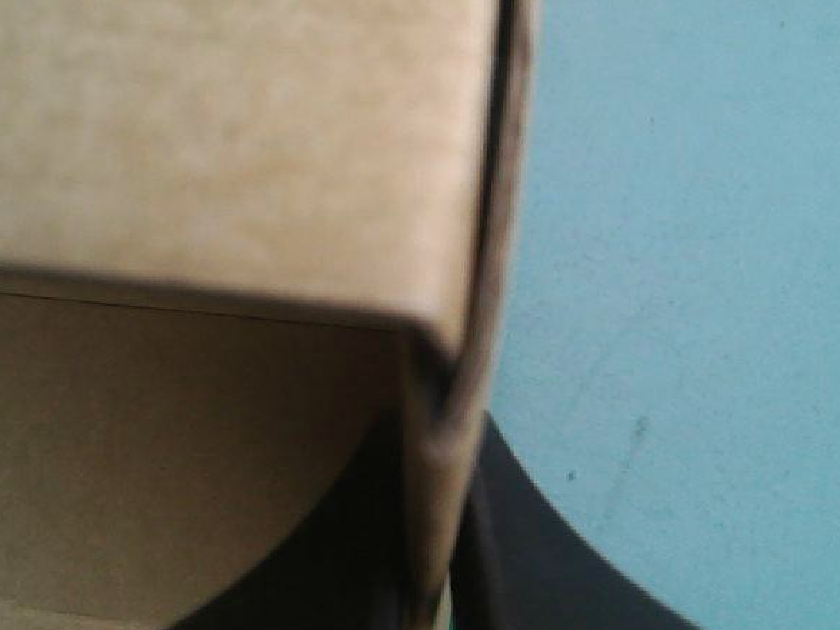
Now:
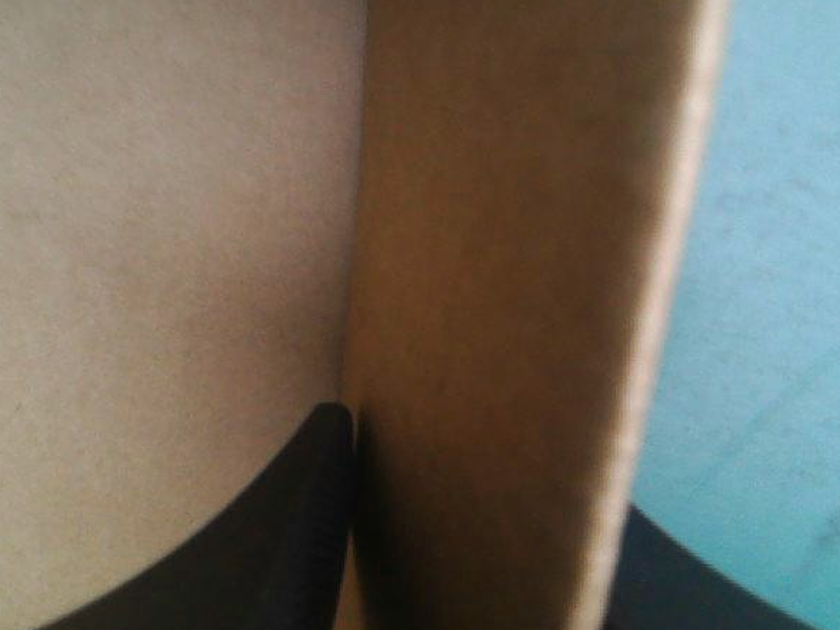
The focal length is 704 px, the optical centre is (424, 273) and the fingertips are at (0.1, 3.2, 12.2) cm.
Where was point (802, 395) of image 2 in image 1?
[609, 356]
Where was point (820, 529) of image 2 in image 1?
[634, 427]
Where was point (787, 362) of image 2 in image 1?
[599, 340]
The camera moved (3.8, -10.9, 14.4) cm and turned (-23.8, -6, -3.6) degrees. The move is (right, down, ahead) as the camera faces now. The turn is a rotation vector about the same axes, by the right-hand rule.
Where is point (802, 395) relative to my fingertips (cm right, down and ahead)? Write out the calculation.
Same point in image 1: (609, 356)
Lens distortion: small
Without the rotation = (609, 356) rotated by (23.8, 6, 3.6) degrees = (703, 70)
Shift in y = 70 - 395 = -325 px
Pixels from centre = 70 - 273 = -203 px
Depth = (focal length × move down - pixels from centre × move ahead) / shift = (704 × (-10.9) - (-203) × 14.4) / (-325) = (-7673.6 - (-2923.2)) / (-325) = -4750.4 / (-325) = 14.6 cm
Right of the camera = (x - centre x) × depth / focal length = (802 - 424) × 14.6 / 704 = 7.8 cm
Down from the camera = (y - centre y) × depth / focal length = (395 - 273) × 14.6 / 704 = 2.5 cm
From the fingertips = (right, down, depth) - fingertips = (7.8, 2.5, 14.6) - (0.1, 3.2, 12.2) = (7.7, -0.7, 2.4) cm
Is that point where the fingertips would close? no
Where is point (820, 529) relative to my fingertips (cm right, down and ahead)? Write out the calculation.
Same point in image 1: (634, 427)
Lens distortion: small
Without the rotation = (634, 427) rotated by (23.8, 6, 3.6) degrees = (715, 146)
Shift in y = 146 - 529 = -383 px
Pixels from centre = 146 - 273 = -127 px
Depth = (focal length × move down - pixels from centre × move ahead) / shift = (704 × (-10.9) - (-127) × 14.4) / (-383) = (-7673.6 - (-1828.8)) / (-383) = -5844.8 / (-383) = 15.3 cm
Right of the camera = (x - centre x) × depth / focal length = (820 - 424) × 15.3 / 704 = 8.6 cm
Down from the camera = (y - centre y) × depth / focal length = (529 - 273) × 15.3 / 704 = 5.6 cm
From the fingertips = (right, down, depth) - fingertips = (8.6, 5.6, 15.3) - (0.1, 3.2, 12.2) = (8.5, 2.4, 3.1) cm
Is that point where the fingertips would close? no
